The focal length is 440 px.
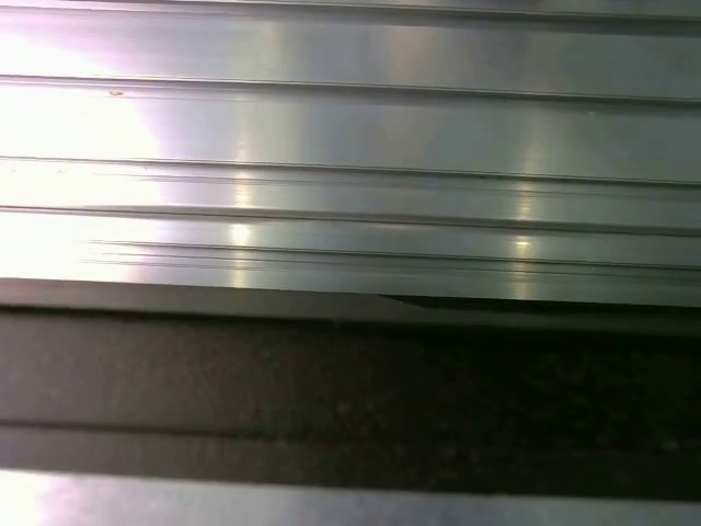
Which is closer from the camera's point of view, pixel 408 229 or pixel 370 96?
pixel 370 96

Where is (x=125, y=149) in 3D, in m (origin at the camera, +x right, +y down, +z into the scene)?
(-0.111, -0.061, 0.214)

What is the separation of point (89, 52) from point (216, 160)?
8.1 centimetres

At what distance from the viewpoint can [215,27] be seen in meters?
0.209

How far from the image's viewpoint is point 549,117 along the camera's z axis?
211mm

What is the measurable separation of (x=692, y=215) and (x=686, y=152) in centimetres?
3.2

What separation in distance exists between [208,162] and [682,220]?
0.799 feet

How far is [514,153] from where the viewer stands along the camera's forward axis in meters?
0.214

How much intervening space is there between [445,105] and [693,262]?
0.161m

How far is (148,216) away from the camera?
22.4 cm

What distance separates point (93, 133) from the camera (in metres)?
0.214

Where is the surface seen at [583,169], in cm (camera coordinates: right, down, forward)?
(11.8, -5.1, 21.6)

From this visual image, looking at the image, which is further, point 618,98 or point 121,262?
point 121,262

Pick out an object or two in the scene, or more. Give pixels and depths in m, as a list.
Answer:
- ribbed metal table [351,132]: 0.213 m

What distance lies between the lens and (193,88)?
211 mm

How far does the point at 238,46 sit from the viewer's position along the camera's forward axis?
0.209 metres

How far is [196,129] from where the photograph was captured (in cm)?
21.3
